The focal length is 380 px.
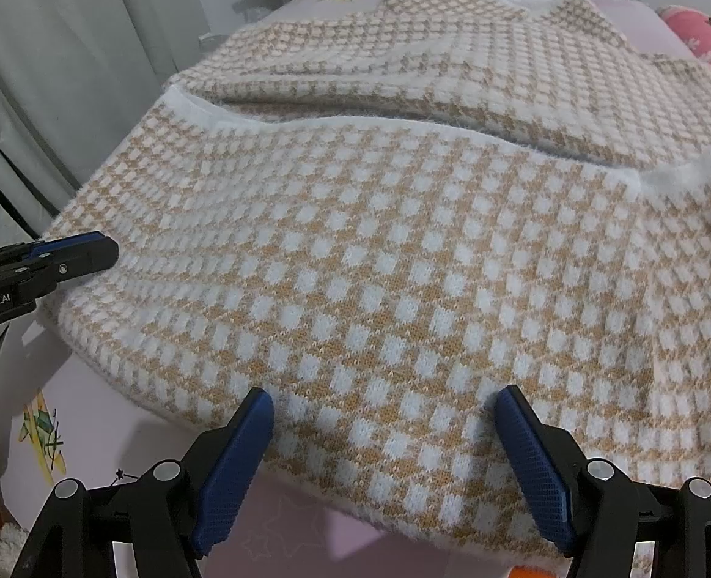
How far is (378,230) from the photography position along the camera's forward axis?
0.426 ft

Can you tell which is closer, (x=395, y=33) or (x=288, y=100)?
(x=288, y=100)

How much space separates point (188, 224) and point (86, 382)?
11.1 centimetres

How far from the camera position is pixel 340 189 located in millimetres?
142

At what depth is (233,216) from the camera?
6.19 inches

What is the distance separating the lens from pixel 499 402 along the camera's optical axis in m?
0.103

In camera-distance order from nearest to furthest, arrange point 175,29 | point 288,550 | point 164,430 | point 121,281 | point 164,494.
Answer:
1. point 164,494
2. point 288,550
3. point 164,430
4. point 121,281
5. point 175,29

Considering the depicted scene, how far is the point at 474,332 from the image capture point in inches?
4.55

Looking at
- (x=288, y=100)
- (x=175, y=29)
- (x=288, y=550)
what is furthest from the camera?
(x=175, y=29)

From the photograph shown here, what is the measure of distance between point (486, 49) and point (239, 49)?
20.9cm

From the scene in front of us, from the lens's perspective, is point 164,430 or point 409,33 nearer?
point 164,430

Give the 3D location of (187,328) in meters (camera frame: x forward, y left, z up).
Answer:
(0.133, 0.065, -0.015)

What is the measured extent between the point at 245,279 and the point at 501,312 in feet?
0.298

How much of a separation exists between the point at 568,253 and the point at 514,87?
109mm

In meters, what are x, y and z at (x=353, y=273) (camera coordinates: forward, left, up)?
(0.123, 0.001, 0.005)

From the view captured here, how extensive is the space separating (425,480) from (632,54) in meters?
0.321

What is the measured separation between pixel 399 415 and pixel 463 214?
7.5 centimetres

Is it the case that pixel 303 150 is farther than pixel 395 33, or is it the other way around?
pixel 395 33

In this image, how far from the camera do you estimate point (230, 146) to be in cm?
19.6

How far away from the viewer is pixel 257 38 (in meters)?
0.265

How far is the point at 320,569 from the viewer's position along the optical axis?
0.367 ft

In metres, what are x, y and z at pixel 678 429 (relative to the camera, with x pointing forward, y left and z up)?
(0.092, -0.119, -0.052)

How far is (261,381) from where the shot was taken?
0.115 meters
